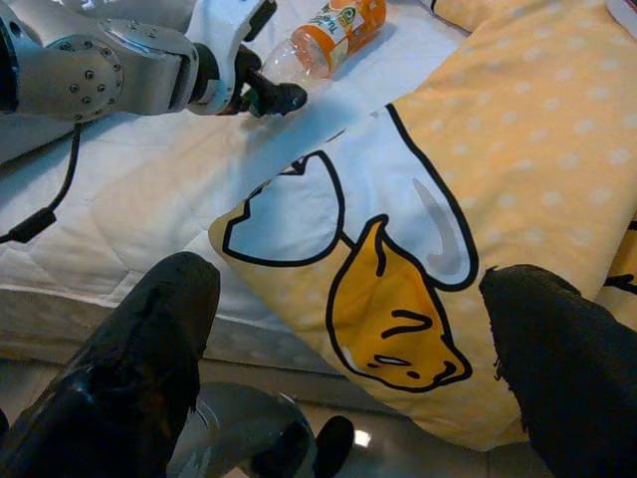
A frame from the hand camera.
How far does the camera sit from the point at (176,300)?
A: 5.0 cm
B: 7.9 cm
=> B
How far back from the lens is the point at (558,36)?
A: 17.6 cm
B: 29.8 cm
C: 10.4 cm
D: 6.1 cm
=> B
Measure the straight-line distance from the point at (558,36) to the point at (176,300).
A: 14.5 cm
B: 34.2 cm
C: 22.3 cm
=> B
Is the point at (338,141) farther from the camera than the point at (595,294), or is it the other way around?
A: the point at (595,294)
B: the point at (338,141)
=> B
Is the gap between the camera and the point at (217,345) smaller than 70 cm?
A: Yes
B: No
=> A
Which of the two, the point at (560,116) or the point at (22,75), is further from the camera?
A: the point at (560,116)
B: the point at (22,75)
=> A
